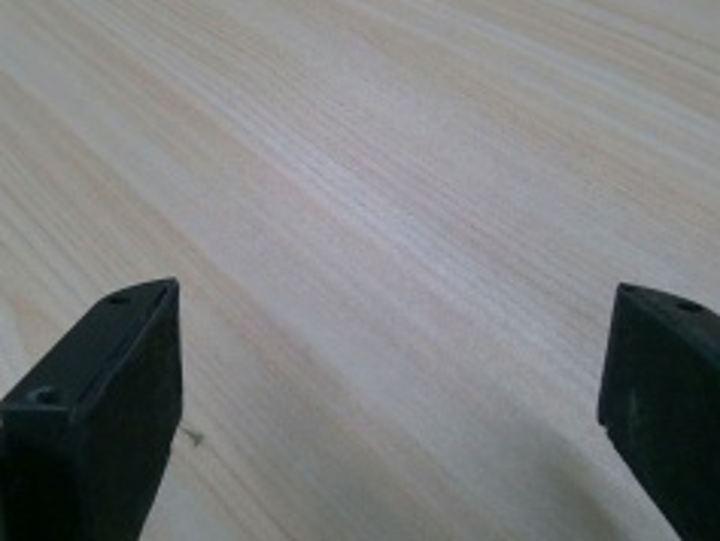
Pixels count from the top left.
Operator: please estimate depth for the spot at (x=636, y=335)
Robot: About 8.7 cm.
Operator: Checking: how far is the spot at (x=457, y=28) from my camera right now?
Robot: About 17.9 cm.
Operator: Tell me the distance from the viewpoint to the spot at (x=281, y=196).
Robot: About 15.7 cm.
